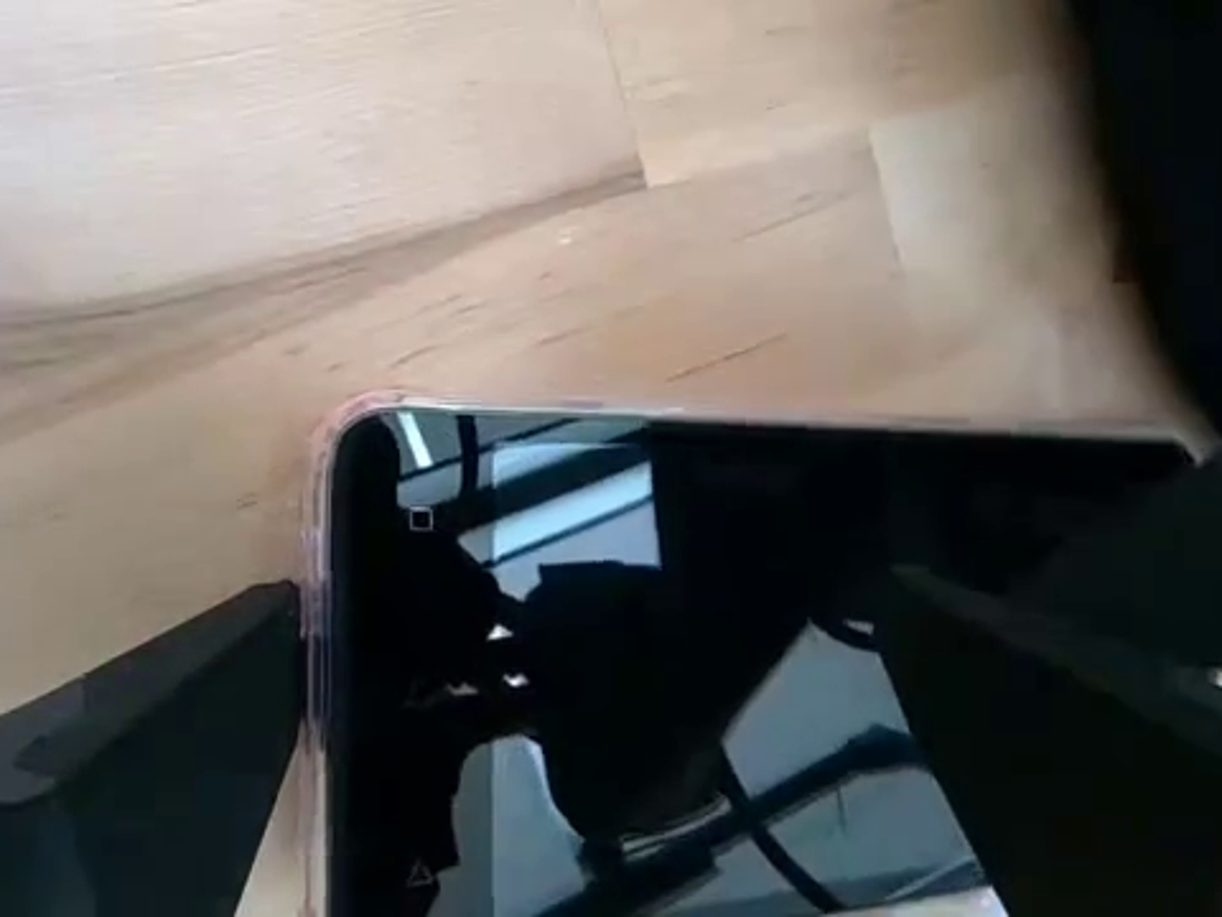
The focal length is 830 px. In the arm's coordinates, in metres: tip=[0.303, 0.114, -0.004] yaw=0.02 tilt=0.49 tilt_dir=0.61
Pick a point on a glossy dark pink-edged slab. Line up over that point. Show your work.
Glossy dark pink-edged slab: at (726, 666)
Spot straight below the gripper: (592, 604)
Offset right in the image ~ 0.022 m
Offset up in the image ~ -0.011 m
Image right, in the arm's axes = (cos(yaw), sin(yaw)) = (cos(0.02), sin(0.02)) = (1.000, 0.020)
Image up, in the arm's axes = (-sin(yaw), cos(yaw)) = (-0.020, 1.000)
Move = offset right * image right + offset up * image up = 0.022 * (1.000, 0.020) + (-0.011) * (-0.020, 1.000) = (0.022, -0.011) m
Goal = tip + move = (0.303, 0.114) + (0.022, -0.011) = (0.325, 0.103) m
Distance to move = sqrt(0.022**2 + (-0.011)**2) = 0.025 m
Lined up before moving (within 0.02 m)? 0.025 >= 0.02, so no
